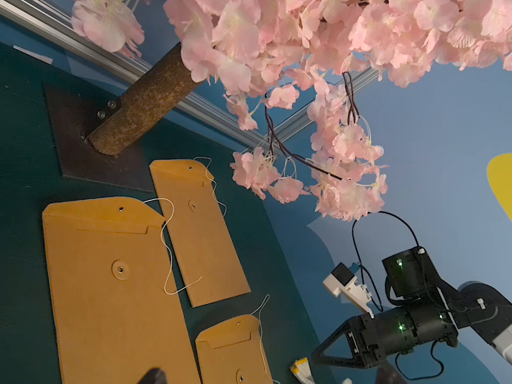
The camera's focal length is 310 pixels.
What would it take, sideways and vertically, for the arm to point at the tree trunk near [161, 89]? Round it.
Left: 5 inches and up: 1 inch
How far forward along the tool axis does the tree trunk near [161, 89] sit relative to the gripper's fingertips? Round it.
13 inches
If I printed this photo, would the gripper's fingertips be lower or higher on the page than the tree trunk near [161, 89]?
Lower
